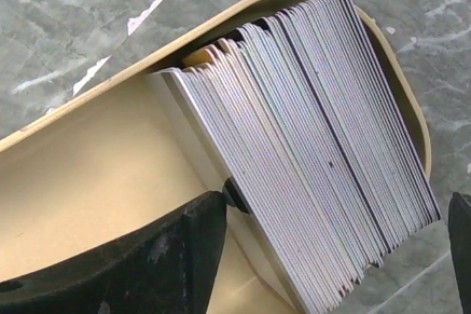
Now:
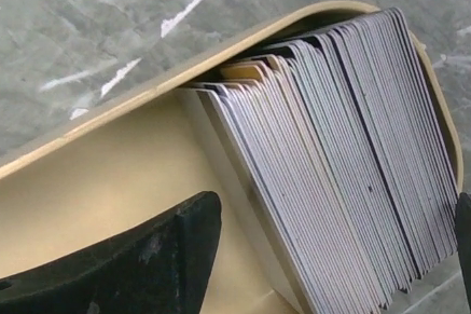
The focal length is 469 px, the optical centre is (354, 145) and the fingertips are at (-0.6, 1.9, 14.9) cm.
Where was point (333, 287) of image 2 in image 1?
[302, 262]
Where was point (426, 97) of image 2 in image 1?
[378, 71]
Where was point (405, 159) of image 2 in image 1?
[362, 132]
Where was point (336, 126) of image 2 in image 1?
[290, 103]
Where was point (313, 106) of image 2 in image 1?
[265, 84]
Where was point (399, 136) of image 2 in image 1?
[355, 110]
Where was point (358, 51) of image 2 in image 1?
[307, 31]
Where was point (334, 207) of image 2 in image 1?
[295, 182]
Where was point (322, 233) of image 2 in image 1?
[286, 209]
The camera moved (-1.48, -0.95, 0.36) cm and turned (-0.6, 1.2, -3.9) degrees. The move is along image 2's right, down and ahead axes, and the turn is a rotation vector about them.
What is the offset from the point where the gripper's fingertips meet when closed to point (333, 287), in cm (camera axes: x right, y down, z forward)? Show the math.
Match in image 1: (302, 262)
Lens distortion: small
Corrected for the turn = (302, 262) rotated by (0.6, -1.2, 3.9) degrees = (285, 253)
Disparity in x = 285 - 333 = -48 px
Pixels from centre = 285 - 354 = -69 px
Depth = (focal length * move right - pixels from centre * move ahead) / disparity = (469 * (-1.48) - (-69) * 0.36) / (-48) = (-694.12 - (-24.84)) / (-48) = -669.28 / (-48) = 13.9 cm
Right of the camera = (x - centre x) * depth / focal length = (333 - 354) * 13.9 / 469 = -0.6 cm
Down from the camera = (y - centre y) * depth / focal length = (287 - 145) * 13.9 / 469 = 4.2 cm
Offset = (right, down, depth) - fingertips = (-0.6, 4.2, 13.9) - (-0.6, 1.9, 14.9) = (0.0, 2.3, -1.0) cm
Would closing now pinch that exact spot? yes
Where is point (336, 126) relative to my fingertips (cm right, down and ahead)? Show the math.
Match in image 1: (290, 103)
Lens distortion: small
Corrected for the turn = (290, 103) rotated by (0.6, -1.2, 3.9) degrees = (283, 93)
Disparity in x = 283 - 336 = -53 px
Pixels from centre = 283 - 354 = -71 px
Depth = (focal length * move right - pixels from centre * move ahead) / disparity = (469 * (-1.48) - (-71) * 0.36) / (-53) = (-694.12 - (-25.56)) / (-53) = -668.56 / (-53) = 12.6 cm
Right of the camera = (x - centre x) * depth / focal length = (336 - 354) * 12.6 / 469 = -0.5 cm
Down from the camera = (y - centre y) * depth / focal length = (126 - 145) * 12.6 / 469 = -0.5 cm
Offset = (right, down, depth) - fingertips = (-0.5, -0.5, 12.6) - (-0.6, 1.9, 14.9) = (0.1, -2.4, -2.3) cm
Would closing now pinch that exact spot? no
